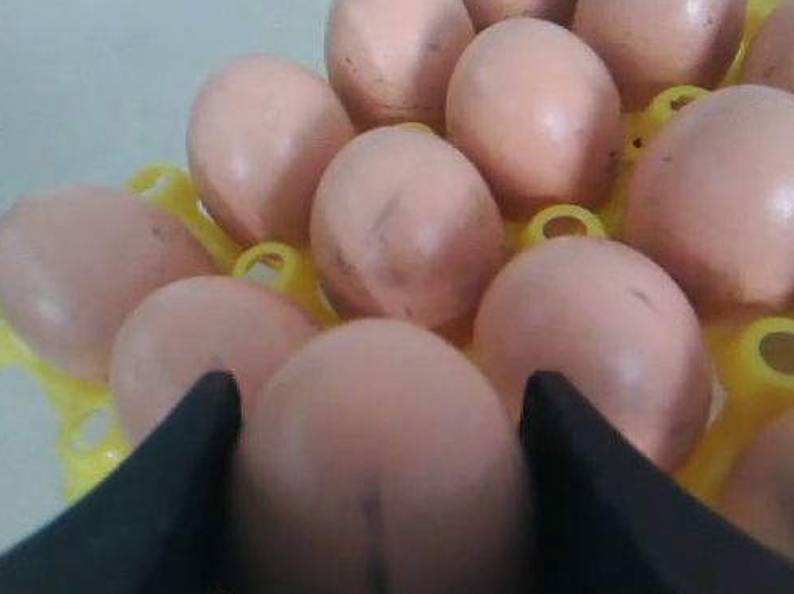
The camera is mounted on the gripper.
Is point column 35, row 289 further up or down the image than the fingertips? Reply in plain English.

Point column 35, row 289 is further up in the image.

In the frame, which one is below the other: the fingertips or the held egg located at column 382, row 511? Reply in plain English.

In the frame, the held egg located at column 382, row 511 is below the fingertips.

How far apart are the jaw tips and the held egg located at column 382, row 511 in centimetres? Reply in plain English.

Straight-line range from the fingertips to the held egg located at column 382, row 511: 3.8cm.

